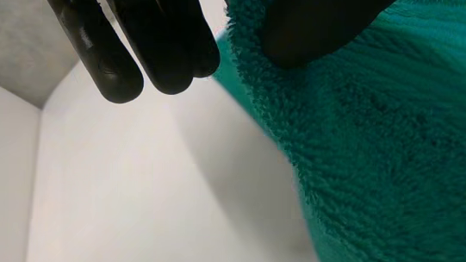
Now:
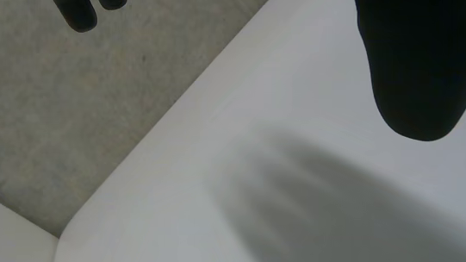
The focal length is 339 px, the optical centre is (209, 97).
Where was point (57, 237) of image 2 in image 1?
[40, 109]
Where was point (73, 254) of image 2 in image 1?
[58, 118]
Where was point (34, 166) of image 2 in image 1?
[9, 39]
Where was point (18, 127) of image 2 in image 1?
out of view
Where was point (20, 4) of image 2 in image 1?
out of view
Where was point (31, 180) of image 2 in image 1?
[8, 53]
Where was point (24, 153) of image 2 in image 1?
out of view
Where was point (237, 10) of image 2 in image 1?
out of view
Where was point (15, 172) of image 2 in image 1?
out of view
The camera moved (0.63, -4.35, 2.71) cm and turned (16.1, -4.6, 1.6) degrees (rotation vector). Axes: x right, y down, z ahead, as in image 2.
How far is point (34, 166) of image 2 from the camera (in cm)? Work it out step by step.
Same point in image 1: (9, 39)
Lens distortion: small
Without the rotation = (9, 39) rotated by (-16.1, 4.6, -1.6) degrees = (45, 140)
Shift in y = 140 - 166 = -26 px
Pixels from centre = 140 - 97 = 43 px
Depth = (focal length * move down - pixels from centre * move ahead) / shift = (339 * (-4.35) - 43 * 2.71) / (-26) = (-1474.65 - 116.53) / (-26) = -1591.18 / (-26) = 61.2 cm
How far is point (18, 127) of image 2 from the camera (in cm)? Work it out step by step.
Same point in image 1: out of view, so can't triangulate
Depth by eye ≈ 58.6 cm
